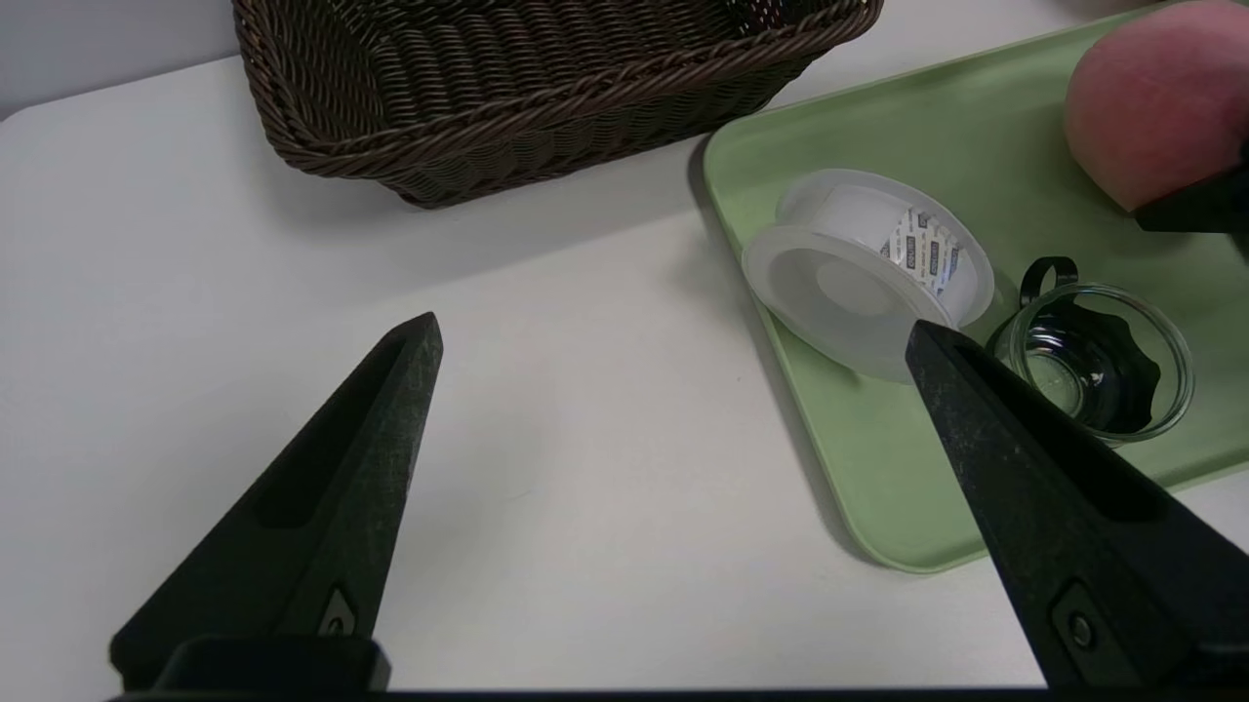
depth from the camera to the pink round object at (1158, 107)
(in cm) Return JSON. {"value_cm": 29.4}
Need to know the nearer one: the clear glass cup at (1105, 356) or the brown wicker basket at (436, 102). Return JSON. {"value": "clear glass cup"}
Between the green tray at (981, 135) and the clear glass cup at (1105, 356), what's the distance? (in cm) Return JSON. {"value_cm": 15.4}
